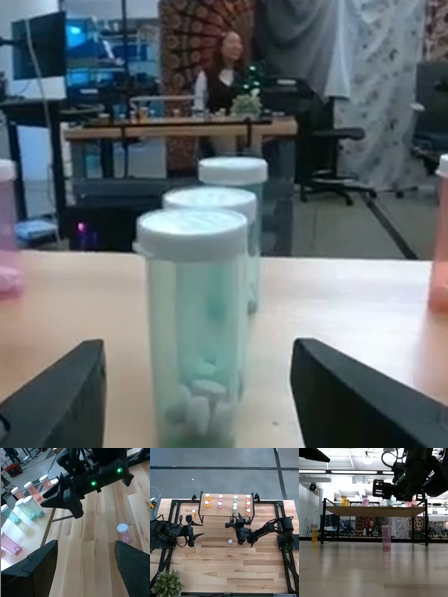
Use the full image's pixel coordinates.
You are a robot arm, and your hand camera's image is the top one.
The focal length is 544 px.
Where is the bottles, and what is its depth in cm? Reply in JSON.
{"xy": [196, 345], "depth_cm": 13.1}
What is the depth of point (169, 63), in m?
4.834
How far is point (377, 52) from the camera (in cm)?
463.9
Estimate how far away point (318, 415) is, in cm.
9.2
